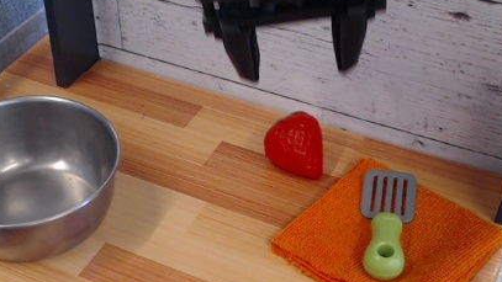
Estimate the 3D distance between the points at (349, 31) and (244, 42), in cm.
5.9
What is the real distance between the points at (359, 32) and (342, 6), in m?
0.017
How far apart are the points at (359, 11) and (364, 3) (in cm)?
0.6
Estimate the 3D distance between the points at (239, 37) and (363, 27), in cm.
6.8
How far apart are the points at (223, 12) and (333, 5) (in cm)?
6.1
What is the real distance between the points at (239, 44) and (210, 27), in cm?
2.0
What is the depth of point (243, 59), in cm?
43.4
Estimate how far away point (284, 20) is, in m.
0.420
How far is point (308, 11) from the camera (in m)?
0.415
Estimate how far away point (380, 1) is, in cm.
41.0
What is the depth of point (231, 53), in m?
0.430
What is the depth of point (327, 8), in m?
0.413
